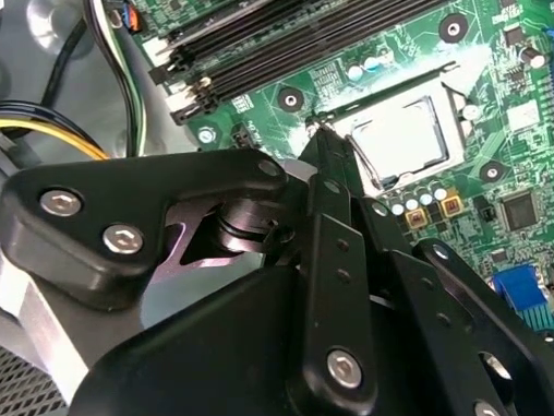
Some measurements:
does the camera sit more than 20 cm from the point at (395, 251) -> No.
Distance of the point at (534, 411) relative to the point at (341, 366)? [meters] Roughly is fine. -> 0.05 m.
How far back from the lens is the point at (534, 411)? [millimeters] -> 84 mm.
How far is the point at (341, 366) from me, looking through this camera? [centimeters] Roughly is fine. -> 7 cm.
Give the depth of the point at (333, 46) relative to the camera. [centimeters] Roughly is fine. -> 18 cm.
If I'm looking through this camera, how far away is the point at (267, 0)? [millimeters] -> 163 mm.
